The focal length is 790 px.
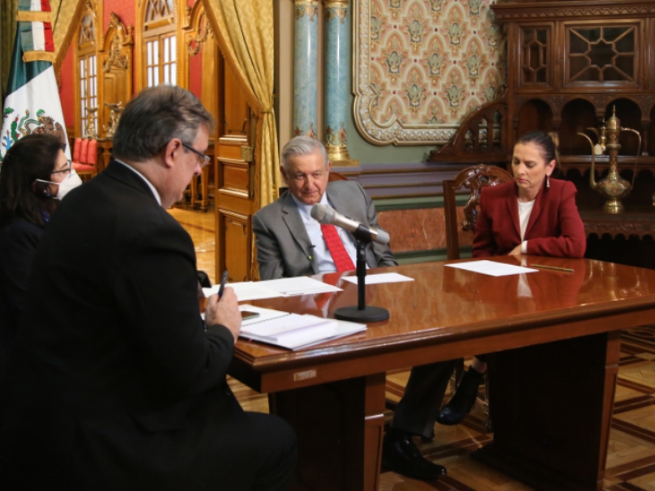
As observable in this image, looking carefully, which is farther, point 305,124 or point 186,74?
point 186,74

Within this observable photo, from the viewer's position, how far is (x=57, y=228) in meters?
1.62

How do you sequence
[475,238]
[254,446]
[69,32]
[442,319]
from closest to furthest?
[254,446] → [442,319] → [475,238] → [69,32]

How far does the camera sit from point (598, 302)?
2.35m

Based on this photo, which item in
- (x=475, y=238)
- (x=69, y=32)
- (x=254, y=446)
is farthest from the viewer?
(x=69, y=32)

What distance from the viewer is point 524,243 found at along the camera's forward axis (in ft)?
11.0

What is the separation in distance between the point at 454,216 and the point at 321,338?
2009mm

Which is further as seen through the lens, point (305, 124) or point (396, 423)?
point (305, 124)

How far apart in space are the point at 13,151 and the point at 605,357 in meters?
2.04

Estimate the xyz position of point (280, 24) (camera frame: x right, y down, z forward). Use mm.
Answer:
(-295, -1398, 4980)

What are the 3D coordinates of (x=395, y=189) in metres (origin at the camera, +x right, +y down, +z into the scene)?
(0.48, -0.39, 5.46)

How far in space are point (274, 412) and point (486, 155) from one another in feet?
11.3

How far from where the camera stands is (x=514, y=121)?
548 cm

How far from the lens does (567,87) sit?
5.31 m

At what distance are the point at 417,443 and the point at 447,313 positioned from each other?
110 cm

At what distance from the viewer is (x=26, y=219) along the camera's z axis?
2.40 metres

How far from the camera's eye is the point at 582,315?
2.27 metres

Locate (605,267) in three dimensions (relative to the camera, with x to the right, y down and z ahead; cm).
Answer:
(106, 9, 302)

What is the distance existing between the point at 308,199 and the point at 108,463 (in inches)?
65.0

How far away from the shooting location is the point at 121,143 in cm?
170

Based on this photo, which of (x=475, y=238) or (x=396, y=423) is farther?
(x=475, y=238)

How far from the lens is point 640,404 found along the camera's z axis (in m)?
3.56

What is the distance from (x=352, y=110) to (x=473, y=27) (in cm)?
114
